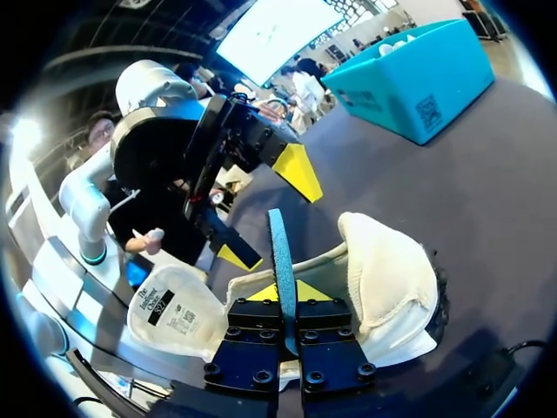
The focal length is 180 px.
How much depth separates the spot at (x=337, y=245) from the spot at (x=302, y=256), in millimeters? Leave out the unit.
Answer: 37
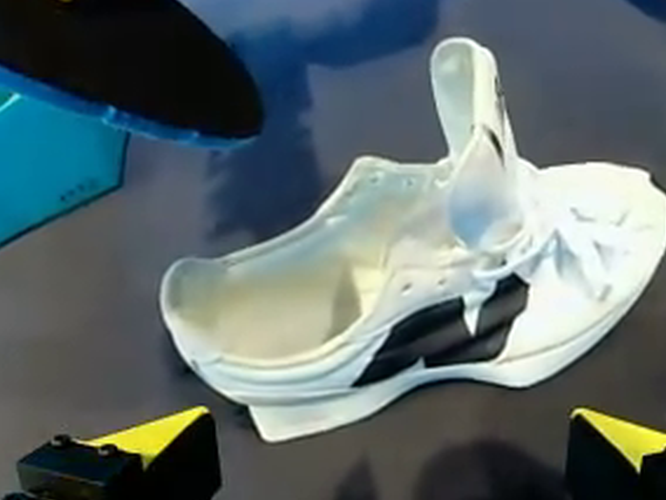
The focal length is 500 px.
How much depth separates the shoe at pixel (x=423, y=282) from the spot at (x=193, y=221), in millimeters? Leave out the unit.
Answer: 204
